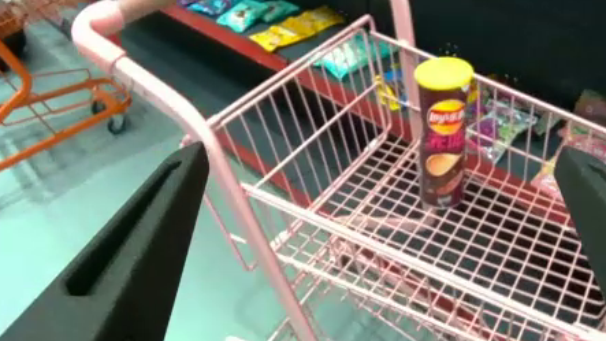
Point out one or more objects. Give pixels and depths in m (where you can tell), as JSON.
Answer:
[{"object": "can", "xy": [445, 130], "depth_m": 0.529}, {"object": "cart", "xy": [324, 219]}]

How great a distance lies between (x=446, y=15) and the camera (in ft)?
3.243

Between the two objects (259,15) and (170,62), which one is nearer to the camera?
(259,15)

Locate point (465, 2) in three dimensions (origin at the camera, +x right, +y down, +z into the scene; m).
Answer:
(0.357, -0.367, 0.935)

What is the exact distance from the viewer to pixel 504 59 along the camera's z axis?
3.075ft

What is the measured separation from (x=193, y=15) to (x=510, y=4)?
841mm

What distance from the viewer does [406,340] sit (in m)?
1.002

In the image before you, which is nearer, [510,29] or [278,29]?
[510,29]

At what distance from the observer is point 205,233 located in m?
1.320

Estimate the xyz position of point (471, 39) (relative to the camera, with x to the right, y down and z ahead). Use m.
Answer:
(0.385, -0.298, 0.972)

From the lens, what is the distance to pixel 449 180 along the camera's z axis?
580mm

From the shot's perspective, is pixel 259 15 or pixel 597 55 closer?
pixel 597 55

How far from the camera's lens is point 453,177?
0.578 m

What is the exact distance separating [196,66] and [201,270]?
0.919 metres

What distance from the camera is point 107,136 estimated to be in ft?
5.601

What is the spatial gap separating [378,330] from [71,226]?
38.90 inches

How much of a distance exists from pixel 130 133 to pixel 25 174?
1.183 ft

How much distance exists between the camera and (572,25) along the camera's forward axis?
0.797 meters
